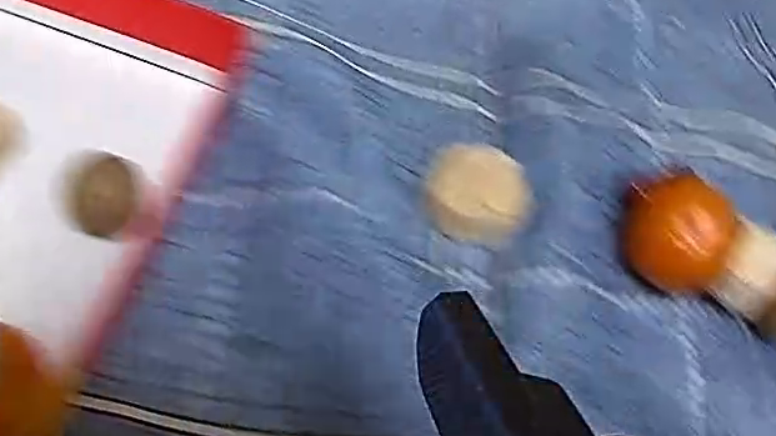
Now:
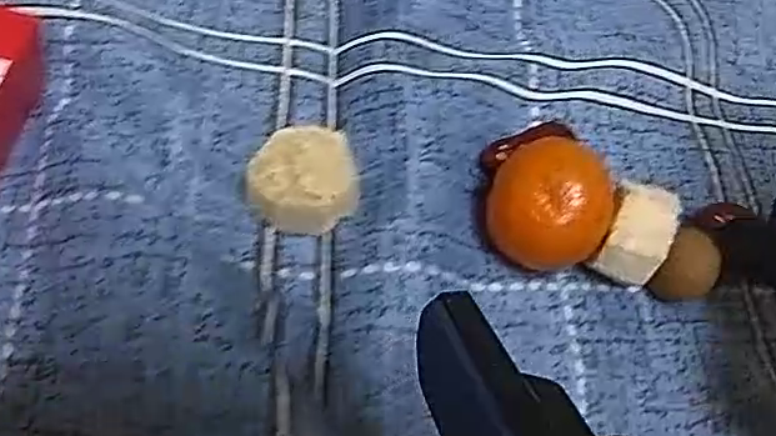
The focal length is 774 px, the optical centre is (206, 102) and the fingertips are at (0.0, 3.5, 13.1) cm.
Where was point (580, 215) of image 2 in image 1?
[706, 250]
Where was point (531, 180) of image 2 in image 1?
[665, 215]
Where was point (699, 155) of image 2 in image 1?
out of view
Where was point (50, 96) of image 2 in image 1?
[246, 100]
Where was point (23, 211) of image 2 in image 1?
[224, 202]
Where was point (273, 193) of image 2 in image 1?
[454, 204]
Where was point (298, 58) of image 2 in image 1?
[465, 89]
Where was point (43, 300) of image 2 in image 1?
[247, 283]
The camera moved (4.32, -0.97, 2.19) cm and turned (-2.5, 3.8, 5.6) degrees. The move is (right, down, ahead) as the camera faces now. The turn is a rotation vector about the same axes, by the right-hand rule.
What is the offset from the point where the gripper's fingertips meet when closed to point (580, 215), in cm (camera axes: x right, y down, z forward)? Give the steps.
Match in image 1: (706, 250)
Lens distortion: too large to triangulate
Depth ≈ 18.0 cm
Right of the camera ≈ 9.6 cm
Down from the camera ≈ 2.9 cm
Offset = (right, down, depth) - fingertips = (9.6, 2.9, 18.0) - (0.0, 3.5, 13.1) = (9.6, -0.6, 4.9) cm
Would closing now pinch that exact spot? no
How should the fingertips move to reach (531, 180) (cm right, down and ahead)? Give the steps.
Match in image 1: (665, 215)
Lens distortion: too large to triangulate
Depth ≈ 18.6 cm
Right of the camera ≈ 8.4 cm
Down from the camera ≈ 2.0 cm
Offset = (right, down, depth) - fingertips = (8.4, 2.0, 18.6) - (0.0, 3.5, 13.1) = (8.4, -1.5, 5.5) cm
Would closing now pinch that exact spot? no
